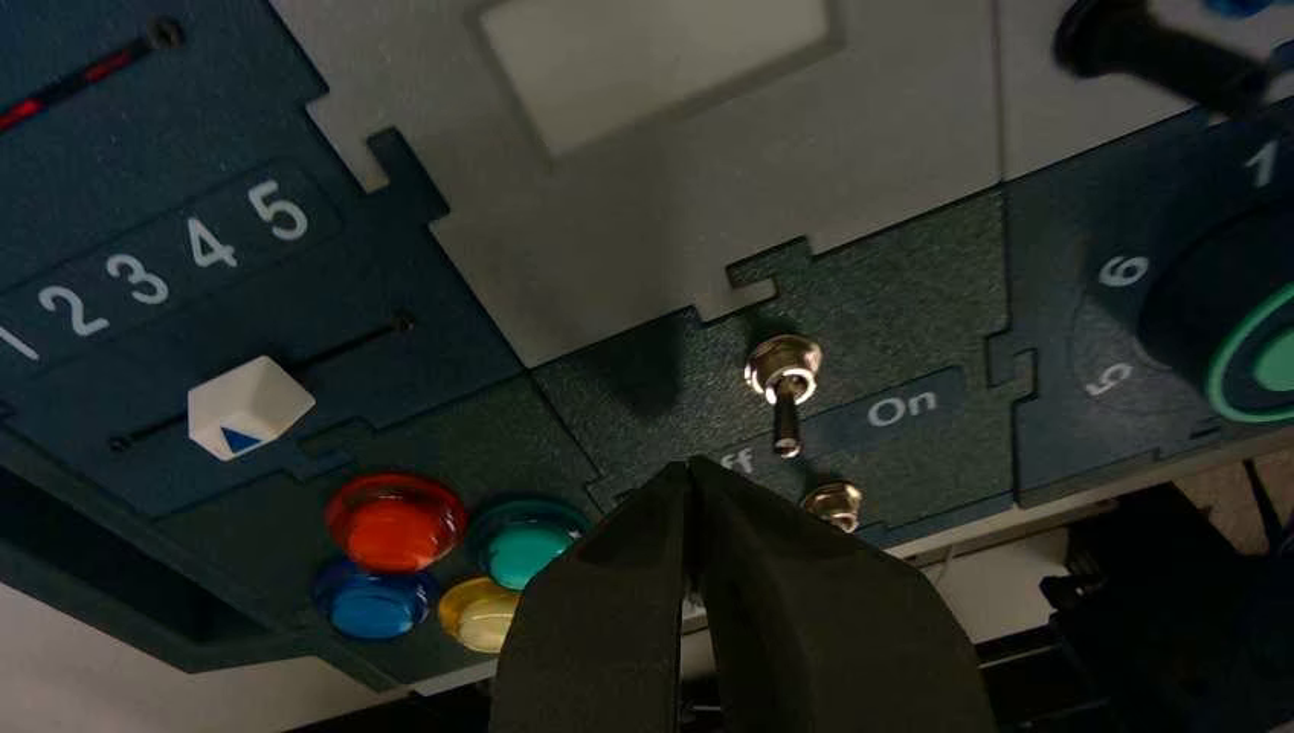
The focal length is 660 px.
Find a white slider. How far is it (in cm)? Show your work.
Location: (249, 406)
Opposite edges: (229, 370), (264, 445)
Size in pixels = √((264 − 229)² + (445 − 370)²) = 83 px
Real size ≈ 1.6 cm
Distance = focal length × real size / size in pixels = 660 × 1.6 / 83 = 12.7 cm
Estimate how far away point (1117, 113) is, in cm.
11.6
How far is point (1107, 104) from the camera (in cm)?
11.5
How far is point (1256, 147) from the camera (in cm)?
12.3
